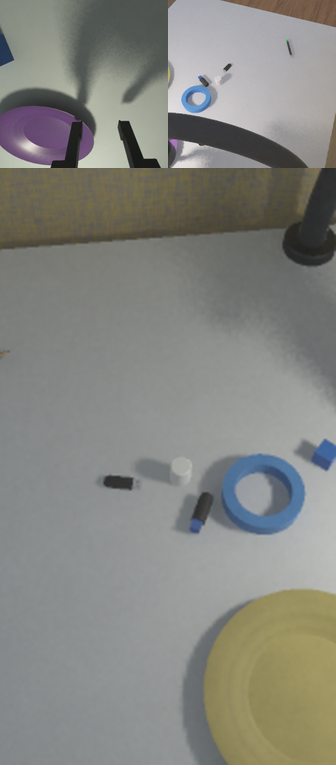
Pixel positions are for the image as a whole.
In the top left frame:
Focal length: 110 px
Compute the distance along the gripper's forward axis from the finger tips to the plate at pixel x=39, y=134. Looks like 0.024 m.
What lateral correction lines the TCP up with the plate at pixel x=39, y=134? Around 0.111 m to the left.
